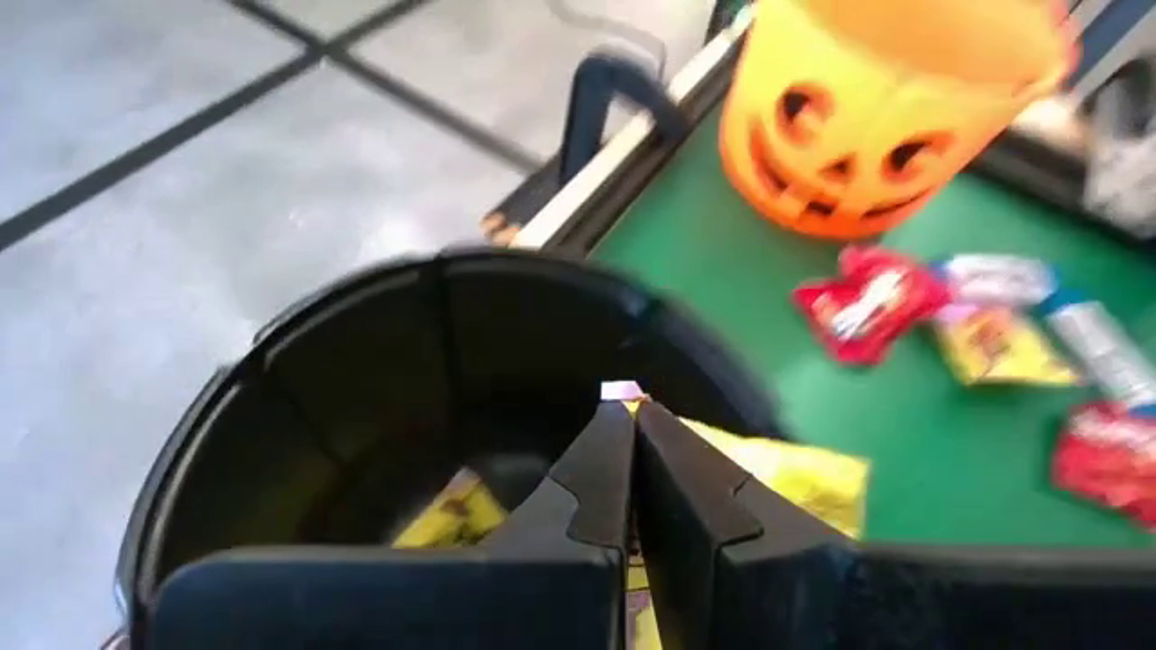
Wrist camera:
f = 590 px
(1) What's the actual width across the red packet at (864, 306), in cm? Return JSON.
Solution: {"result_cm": 7.4}
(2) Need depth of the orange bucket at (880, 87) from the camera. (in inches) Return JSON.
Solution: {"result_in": 11.5}
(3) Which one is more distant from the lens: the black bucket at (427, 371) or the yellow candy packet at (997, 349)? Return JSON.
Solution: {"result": "yellow candy packet"}
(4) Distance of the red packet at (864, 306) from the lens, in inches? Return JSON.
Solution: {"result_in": 13.8}
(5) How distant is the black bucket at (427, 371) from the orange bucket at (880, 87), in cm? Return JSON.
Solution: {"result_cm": 26.0}
